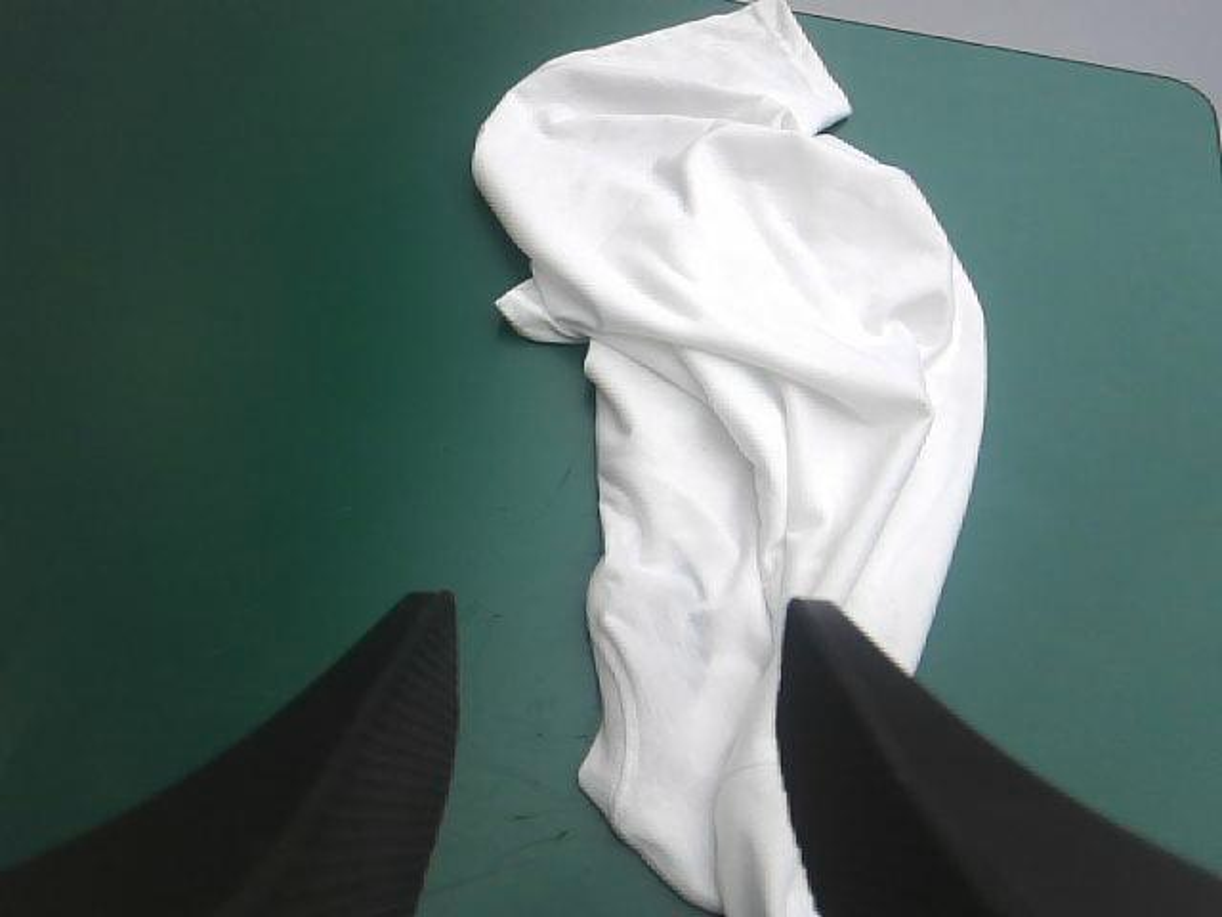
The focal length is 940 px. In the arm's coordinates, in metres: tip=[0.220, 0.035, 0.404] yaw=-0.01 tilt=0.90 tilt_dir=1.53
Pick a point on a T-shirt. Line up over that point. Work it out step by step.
T-shirt: pixel (764, 344)
Going straight down, the gripper lands at: (577, 883)
Error right in the image ≈ 0.088 m
Error up in the image ≈ 0.245 m
Image right, in the arm's axes = (cos(yaw), sin(yaw)) = (cos(-0.01), sin(-0.01)) = (1.000, -0.010)
Image up, in the arm's axes = (-sin(yaw), cos(yaw)) = (0.010, 1.000)
Move = error right · image right + error up · image up = 0.088 · (1.000, -0.010) + 0.245 · (0.010, 1.000) = (0.090, 0.244) m
New position = tip + move = (0.220, 0.035) + (0.090, 0.244) = (0.310, 0.279) m
Distance to move = √(0.090² + 0.244²) = 0.260 m
Lined up before moving (within 0.02 m)? 0.260 ≥ 0.02, so no
